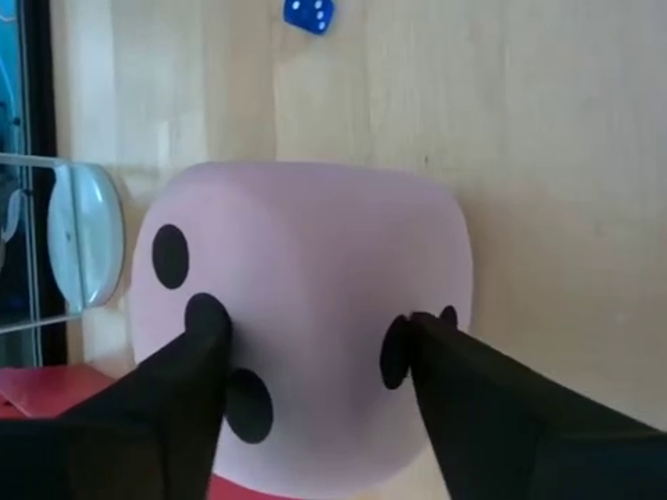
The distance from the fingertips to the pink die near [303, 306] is 1 in.
